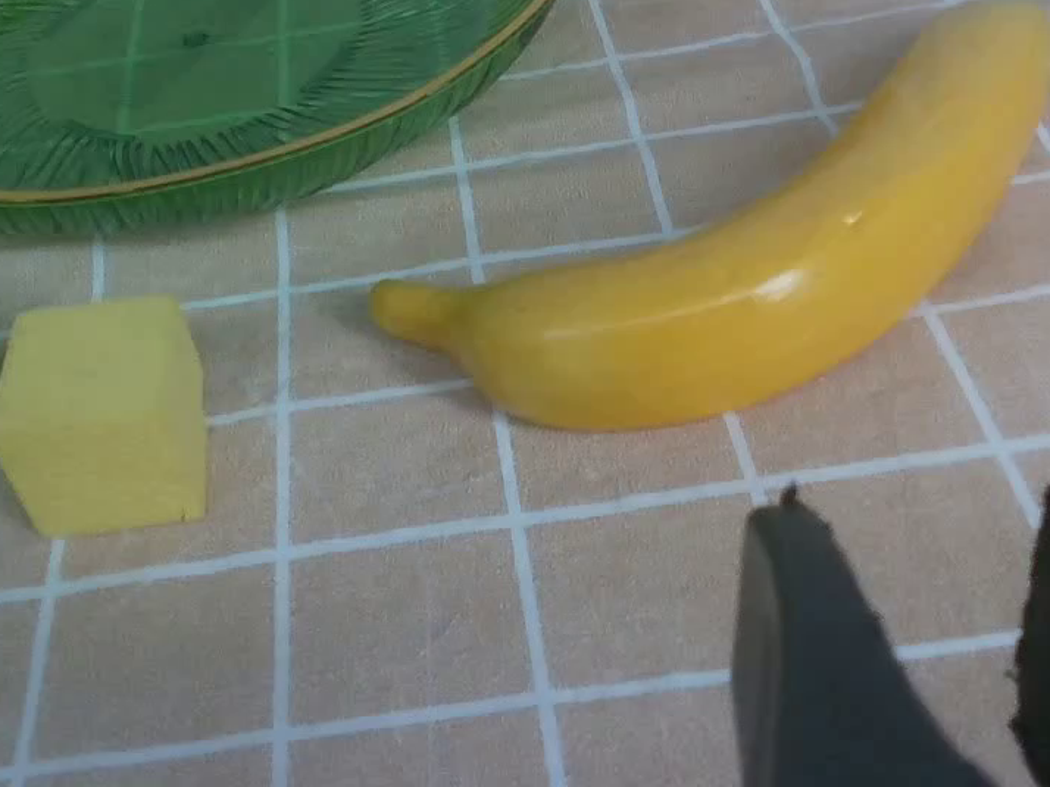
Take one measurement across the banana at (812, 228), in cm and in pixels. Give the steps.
Actual span ~ 14.1 cm
Endpoints: (476, 388), (1041, 120)
Span in the image = sqrt((1041 - 476)**2 + (388 - 120)**2) = 625 px
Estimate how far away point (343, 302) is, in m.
0.325
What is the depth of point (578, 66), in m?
0.382
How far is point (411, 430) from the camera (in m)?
0.291
